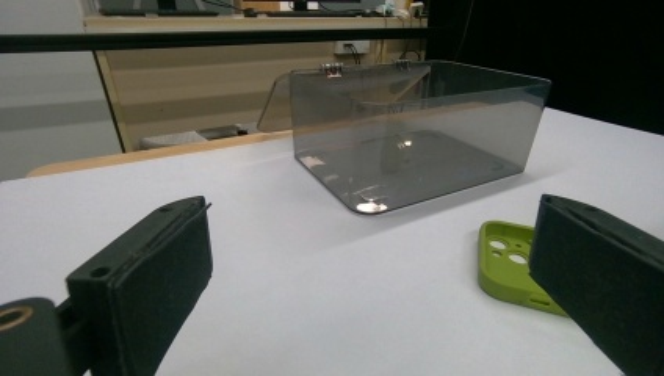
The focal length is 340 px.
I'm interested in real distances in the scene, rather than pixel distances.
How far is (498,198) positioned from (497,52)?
1.377 m

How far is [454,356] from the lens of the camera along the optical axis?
0.584 feet

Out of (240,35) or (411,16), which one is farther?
(411,16)

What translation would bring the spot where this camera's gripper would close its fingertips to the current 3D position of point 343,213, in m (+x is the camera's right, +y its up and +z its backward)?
(0.000, -0.015, -0.187)

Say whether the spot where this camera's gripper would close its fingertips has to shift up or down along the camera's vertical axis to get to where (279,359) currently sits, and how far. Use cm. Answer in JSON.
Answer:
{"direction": "down", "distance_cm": 8.2}

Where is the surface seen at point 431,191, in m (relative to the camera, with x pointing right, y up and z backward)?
(0.092, -0.004, -0.317)

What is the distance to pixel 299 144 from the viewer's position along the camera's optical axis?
0.376m

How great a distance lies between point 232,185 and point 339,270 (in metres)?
0.163

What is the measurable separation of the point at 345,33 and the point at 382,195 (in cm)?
107.9

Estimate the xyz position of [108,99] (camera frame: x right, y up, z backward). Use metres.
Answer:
(-0.809, 0.319, -1.216)

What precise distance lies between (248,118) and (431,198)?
132.3 centimetres

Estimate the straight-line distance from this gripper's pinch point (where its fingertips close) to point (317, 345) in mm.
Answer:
106

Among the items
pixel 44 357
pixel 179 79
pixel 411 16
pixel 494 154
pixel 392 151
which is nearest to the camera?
pixel 44 357

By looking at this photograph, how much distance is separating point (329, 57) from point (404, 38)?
0.371 metres

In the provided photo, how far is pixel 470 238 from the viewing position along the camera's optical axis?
270 mm

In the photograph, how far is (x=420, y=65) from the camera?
1.489 ft

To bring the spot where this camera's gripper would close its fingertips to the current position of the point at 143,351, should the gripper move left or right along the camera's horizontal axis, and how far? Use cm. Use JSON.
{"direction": "left", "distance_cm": 4.5}

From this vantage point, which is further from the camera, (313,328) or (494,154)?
(494,154)

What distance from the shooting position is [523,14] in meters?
1.332

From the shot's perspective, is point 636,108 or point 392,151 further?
point 636,108

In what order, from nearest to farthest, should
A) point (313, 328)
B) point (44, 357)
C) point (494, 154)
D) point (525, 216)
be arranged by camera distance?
point (44, 357) < point (313, 328) < point (525, 216) < point (494, 154)

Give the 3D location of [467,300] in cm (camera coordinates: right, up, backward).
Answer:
(8.5, -7.1, -21.3)

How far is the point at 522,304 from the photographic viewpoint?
8.19 inches

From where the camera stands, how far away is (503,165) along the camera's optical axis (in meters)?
0.351

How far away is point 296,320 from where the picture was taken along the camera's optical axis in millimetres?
198

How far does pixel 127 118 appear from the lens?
128.4 centimetres

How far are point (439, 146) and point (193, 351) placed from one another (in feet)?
0.778
